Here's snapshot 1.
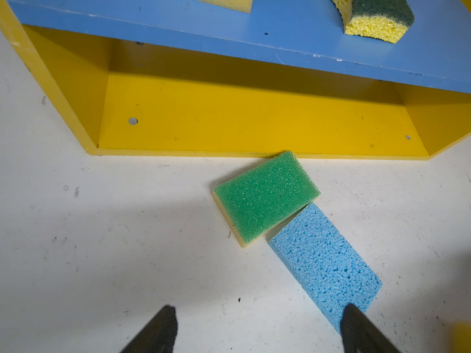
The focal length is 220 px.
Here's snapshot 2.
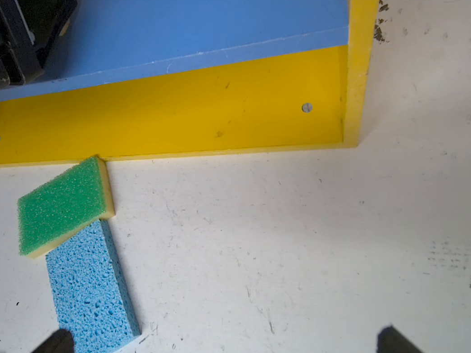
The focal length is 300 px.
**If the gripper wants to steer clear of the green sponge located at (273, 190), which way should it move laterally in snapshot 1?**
left

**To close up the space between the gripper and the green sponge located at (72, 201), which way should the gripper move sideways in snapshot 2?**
left

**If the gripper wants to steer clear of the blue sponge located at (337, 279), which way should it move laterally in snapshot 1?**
left

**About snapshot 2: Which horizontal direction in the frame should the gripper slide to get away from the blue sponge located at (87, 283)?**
right

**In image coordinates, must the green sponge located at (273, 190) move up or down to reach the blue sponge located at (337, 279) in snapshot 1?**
down

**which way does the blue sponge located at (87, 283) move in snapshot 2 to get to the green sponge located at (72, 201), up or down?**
up

